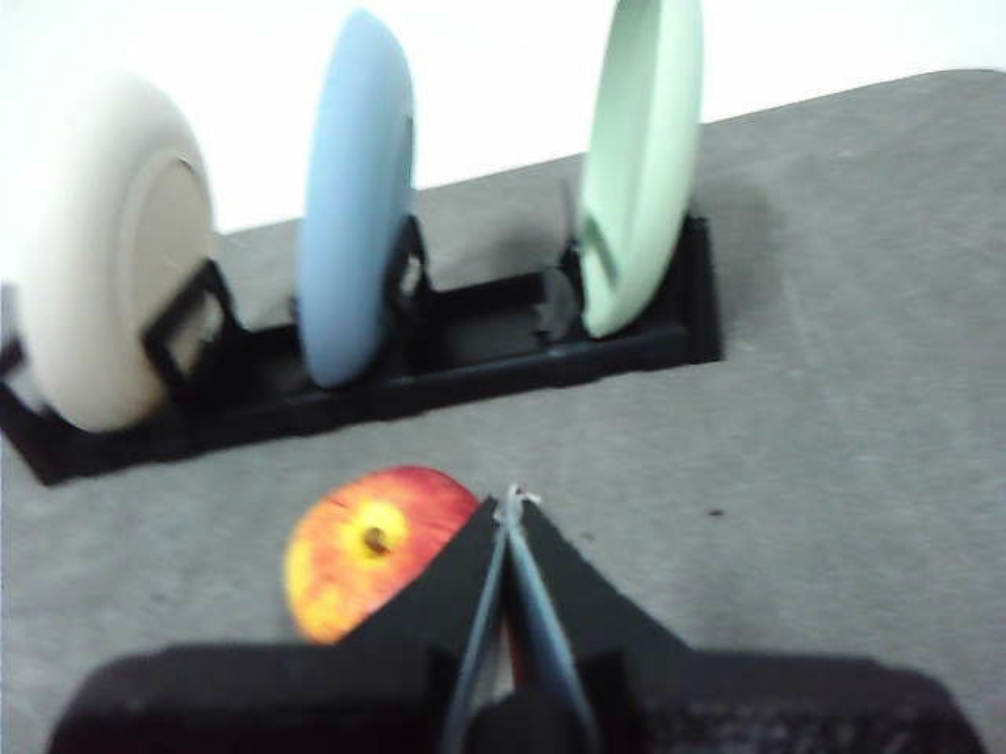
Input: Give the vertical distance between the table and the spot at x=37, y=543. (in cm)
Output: Roughly 0.0 cm
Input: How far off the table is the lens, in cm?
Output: Roughly 21.7 cm
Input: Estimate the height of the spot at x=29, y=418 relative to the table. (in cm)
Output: Roughly 4.0 cm
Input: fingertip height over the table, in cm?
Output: Roughly 12.4 cm
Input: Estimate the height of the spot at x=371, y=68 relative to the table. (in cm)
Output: Roughly 17.4 cm
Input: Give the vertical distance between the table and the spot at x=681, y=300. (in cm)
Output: Roughly 3.3 cm
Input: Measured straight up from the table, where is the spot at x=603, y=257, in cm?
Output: Roughly 3.1 cm
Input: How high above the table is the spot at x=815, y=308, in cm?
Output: Roughly 0.0 cm
